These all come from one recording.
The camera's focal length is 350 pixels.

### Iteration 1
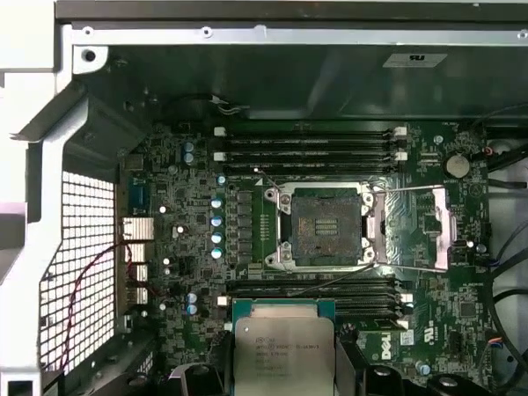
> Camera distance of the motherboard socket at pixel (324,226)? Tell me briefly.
Depth: 11.6 in.
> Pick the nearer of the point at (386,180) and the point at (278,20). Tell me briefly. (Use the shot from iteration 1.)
The point at (278,20) is nearer the lens.

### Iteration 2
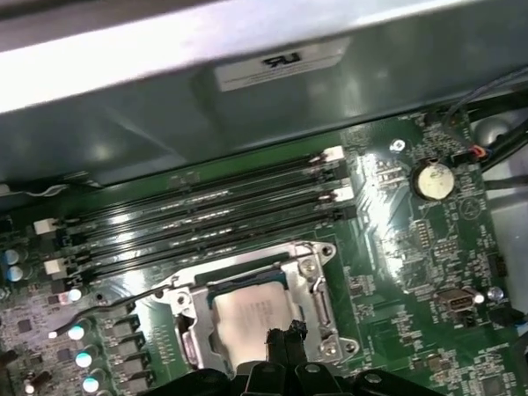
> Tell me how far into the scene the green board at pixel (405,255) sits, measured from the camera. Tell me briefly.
About 7.7 in.

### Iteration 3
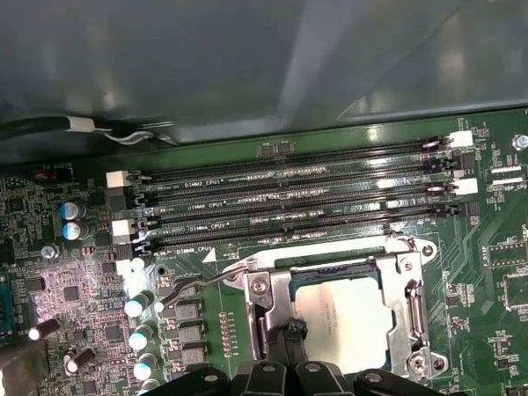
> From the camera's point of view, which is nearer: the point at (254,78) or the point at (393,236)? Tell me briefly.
The point at (254,78) is closest.

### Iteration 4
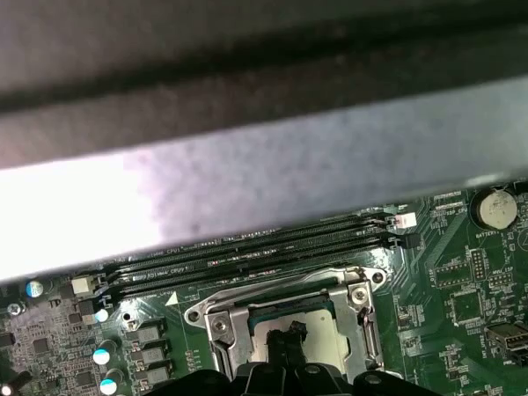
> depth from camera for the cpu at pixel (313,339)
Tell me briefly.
Around 6.7 in.
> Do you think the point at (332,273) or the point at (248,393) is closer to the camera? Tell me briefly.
The point at (248,393) sits closer.
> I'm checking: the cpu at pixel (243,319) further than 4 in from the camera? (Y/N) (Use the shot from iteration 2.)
Y

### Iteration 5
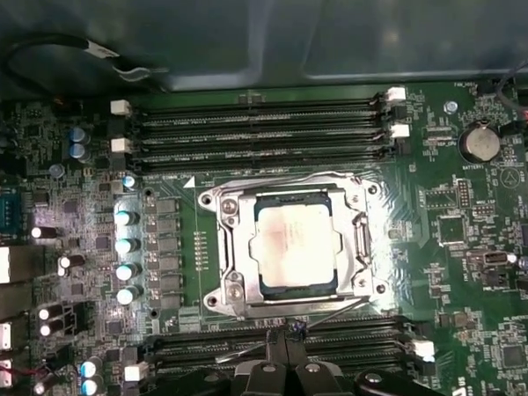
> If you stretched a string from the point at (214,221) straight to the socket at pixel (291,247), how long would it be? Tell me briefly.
I get 1.8 in.
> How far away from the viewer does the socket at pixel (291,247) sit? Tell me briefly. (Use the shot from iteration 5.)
Estimated at 7.5 in.
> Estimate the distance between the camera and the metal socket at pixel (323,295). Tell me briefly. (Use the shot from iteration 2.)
It's about 7.3 in away.

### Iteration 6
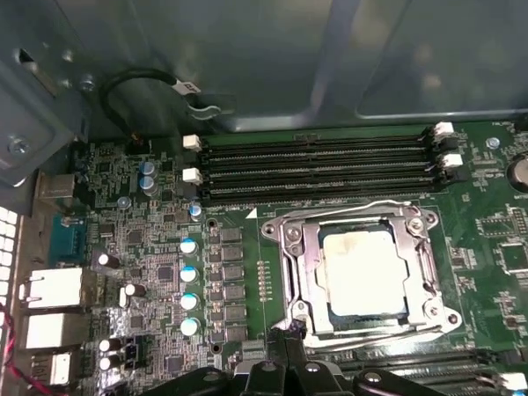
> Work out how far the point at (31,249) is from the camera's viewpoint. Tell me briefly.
Estimated at 6.5 in.
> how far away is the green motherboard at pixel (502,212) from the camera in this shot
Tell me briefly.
That's 8.2 in.
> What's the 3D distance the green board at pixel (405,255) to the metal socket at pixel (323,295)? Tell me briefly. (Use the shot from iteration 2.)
Best guess: 2.1 in.
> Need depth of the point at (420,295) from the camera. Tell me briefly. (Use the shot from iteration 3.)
Looks like 6.4 in.
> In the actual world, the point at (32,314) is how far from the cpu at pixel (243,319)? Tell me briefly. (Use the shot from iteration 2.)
That's roughly 4.6 in.
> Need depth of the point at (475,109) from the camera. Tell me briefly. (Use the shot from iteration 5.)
About 8.4 in from the camera.
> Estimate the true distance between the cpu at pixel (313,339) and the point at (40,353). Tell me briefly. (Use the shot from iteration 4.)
Estimated: 5.3 in.
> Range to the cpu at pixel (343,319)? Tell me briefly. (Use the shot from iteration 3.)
It's about 6.3 in away.
